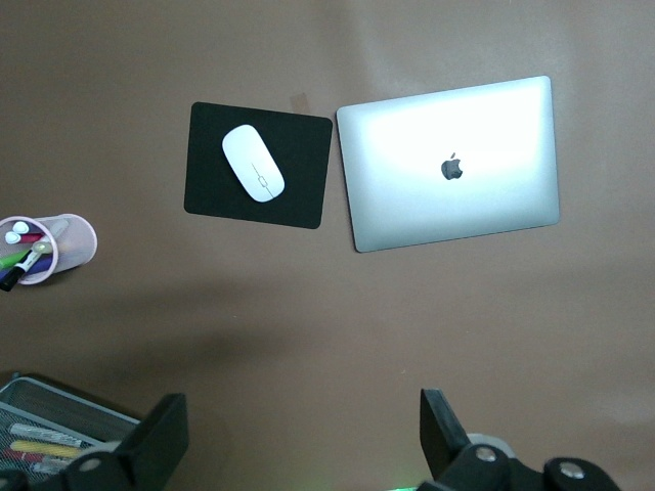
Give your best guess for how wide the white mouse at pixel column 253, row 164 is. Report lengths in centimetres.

Close to 5.8 centimetres.

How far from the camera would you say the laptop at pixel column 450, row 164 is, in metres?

0.571 metres, roughly.

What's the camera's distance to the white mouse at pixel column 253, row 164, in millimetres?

564 millimetres.

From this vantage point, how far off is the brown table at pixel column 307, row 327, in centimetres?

About 61.9 centimetres.

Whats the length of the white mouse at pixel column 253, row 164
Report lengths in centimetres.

Maybe 11.3 centimetres.

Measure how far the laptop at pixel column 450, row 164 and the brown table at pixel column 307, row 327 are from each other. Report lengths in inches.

12.8 inches or so.

